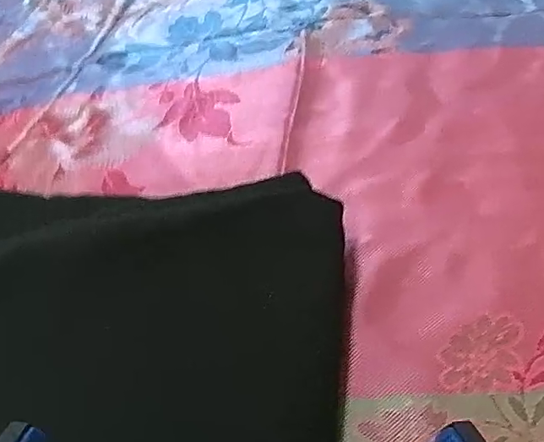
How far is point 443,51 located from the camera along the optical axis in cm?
33.2

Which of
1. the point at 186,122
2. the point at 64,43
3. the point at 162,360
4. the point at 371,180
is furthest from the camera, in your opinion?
the point at 64,43

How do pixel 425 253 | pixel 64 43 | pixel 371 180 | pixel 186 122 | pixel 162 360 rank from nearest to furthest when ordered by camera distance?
pixel 162 360, pixel 425 253, pixel 371 180, pixel 186 122, pixel 64 43

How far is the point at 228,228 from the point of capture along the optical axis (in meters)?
0.210

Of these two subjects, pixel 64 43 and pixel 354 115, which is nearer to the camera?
pixel 354 115

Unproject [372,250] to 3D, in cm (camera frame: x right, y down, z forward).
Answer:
(4.2, 1.2, 21.8)

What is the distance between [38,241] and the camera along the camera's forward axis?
0.224m

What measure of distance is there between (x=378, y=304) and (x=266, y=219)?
56mm

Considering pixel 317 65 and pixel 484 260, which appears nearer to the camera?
pixel 484 260

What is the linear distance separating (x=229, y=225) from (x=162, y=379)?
0.069m

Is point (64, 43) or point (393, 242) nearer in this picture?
point (393, 242)

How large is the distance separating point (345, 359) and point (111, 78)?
0.328 m

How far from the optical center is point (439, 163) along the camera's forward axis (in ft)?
0.831

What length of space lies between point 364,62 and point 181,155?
0.138 m

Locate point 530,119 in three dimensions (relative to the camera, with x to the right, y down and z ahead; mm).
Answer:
(146, -60, 266)

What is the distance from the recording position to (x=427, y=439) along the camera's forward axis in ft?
0.500

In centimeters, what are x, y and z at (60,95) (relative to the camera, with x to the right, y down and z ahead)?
(-18.0, -11.3, 41.8)

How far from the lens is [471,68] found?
0.310 m

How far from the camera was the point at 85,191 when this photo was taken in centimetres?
30.4

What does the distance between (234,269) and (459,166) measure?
0.129m

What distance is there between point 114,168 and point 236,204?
12.9cm

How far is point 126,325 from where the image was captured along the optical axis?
0.188 metres

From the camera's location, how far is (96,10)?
1.844ft
